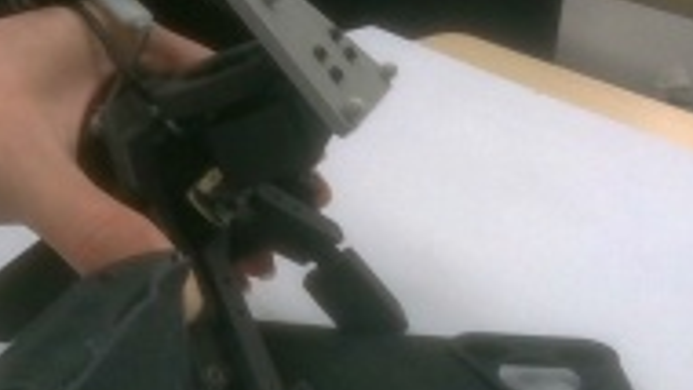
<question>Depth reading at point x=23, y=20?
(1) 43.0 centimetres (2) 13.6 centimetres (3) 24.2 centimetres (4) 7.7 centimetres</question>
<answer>3</answer>
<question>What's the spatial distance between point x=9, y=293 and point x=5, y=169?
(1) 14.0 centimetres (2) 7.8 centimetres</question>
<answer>2</answer>
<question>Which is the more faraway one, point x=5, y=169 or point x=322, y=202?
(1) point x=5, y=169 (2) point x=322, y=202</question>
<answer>2</answer>
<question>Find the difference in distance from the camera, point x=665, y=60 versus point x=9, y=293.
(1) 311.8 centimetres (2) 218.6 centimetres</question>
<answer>2</answer>
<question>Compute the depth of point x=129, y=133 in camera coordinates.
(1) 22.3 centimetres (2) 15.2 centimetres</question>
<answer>1</answer>
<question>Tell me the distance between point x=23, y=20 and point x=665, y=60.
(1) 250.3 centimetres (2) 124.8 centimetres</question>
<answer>1</answer>
